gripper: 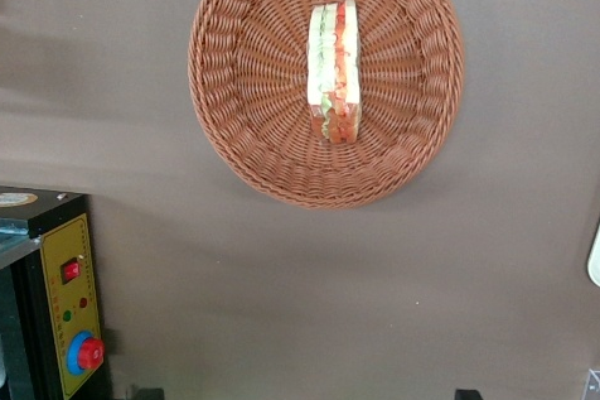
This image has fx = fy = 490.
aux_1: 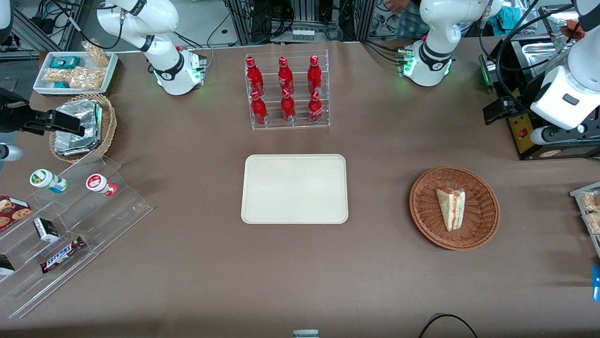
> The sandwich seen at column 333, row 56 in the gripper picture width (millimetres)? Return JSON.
{"result_mm": 48}
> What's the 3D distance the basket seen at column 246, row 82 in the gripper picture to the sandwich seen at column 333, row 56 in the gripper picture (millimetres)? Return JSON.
{"result_mm": 138}
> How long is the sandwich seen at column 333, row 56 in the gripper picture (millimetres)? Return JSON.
{"result_mm": 145}
